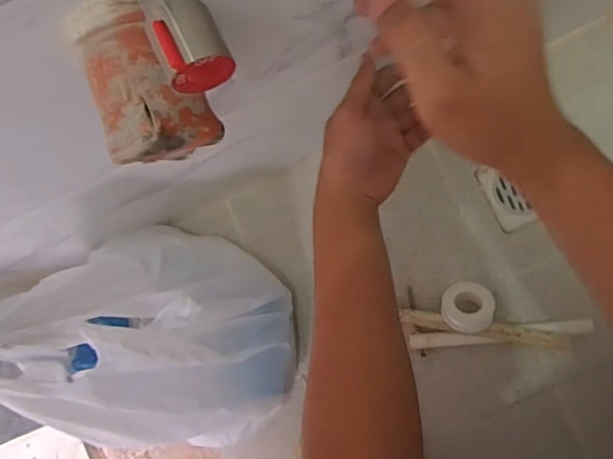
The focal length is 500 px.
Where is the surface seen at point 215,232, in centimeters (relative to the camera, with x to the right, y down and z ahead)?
(-12.3, 0.2, 76.4)

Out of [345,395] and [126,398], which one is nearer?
[345,395]

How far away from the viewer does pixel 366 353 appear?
1.340ft

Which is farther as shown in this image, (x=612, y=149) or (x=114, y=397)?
(x=612, y=149)

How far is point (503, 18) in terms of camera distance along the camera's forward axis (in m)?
0.224

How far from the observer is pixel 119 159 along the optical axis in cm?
28.9

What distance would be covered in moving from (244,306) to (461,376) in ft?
0.998

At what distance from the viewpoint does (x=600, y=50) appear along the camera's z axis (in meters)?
0.643

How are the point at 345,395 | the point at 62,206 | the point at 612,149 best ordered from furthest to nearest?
1. the point at 612,149
2. the point at 62,206
3. the point at 345,395

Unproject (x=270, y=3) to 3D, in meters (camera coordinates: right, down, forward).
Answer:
(-0.022, -0.157, 0.353)

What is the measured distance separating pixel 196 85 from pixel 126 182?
340 millimetres

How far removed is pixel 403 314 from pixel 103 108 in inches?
18.80

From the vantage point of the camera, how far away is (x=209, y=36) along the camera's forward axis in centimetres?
22.4

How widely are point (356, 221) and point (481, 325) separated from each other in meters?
0.289

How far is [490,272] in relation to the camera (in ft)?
2.163

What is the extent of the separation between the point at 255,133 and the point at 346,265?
0.225 metres

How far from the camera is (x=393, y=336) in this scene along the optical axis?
1.394ft

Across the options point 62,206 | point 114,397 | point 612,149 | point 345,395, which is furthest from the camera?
point 612,149

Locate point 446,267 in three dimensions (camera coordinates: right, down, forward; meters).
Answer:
(0.195, 0.053, 0.673)

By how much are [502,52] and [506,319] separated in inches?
19.88

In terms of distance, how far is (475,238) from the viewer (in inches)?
26.04

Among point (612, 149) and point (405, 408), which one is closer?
point (405, 408)

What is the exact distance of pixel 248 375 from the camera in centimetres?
60.9
